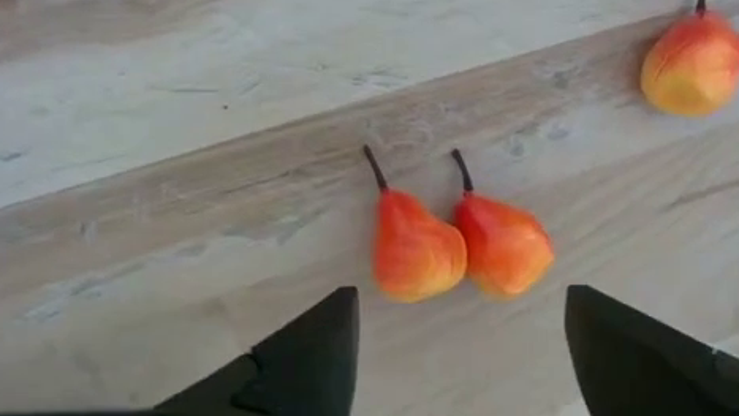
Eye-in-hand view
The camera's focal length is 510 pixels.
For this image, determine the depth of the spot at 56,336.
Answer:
166 millimetres.
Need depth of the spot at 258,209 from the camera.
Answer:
167 millimetres.
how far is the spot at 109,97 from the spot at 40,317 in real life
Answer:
71 millimetres.
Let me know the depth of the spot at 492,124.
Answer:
171 millimetres.
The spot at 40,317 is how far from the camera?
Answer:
164 millimetres.
